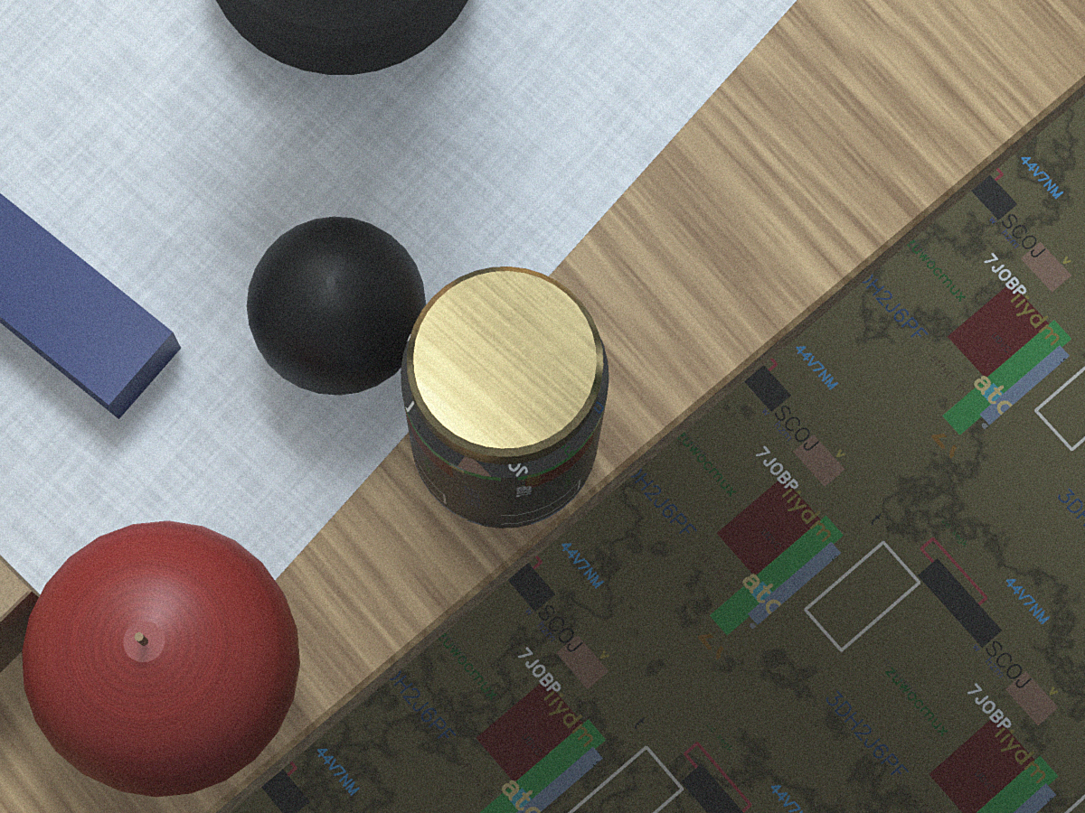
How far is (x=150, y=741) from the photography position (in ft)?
2.297

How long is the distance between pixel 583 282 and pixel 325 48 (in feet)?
0.374

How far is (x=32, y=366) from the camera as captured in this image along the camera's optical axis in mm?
794

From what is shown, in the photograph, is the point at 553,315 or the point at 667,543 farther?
the point at 667,543

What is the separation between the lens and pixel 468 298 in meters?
0.690

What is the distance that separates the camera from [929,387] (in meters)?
1.678

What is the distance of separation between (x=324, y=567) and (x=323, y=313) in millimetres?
89

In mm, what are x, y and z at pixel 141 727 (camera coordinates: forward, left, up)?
(698, 115, -92)

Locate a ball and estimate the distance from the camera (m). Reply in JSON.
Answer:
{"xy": [334, 305], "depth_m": 0.743}

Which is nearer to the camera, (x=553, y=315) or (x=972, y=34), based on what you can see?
(x=553, y=315)

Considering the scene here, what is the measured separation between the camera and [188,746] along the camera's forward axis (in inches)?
27.69

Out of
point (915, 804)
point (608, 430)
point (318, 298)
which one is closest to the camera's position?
point (318, 298)

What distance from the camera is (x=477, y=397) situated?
683 millimetres

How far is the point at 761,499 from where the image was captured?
1659 mm

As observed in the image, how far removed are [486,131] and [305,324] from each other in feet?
0.366

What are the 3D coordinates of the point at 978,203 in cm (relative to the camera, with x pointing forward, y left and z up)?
(170.9, -30.7, 14.3)

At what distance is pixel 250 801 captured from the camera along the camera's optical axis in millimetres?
1607

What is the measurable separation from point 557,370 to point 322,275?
9.7cm
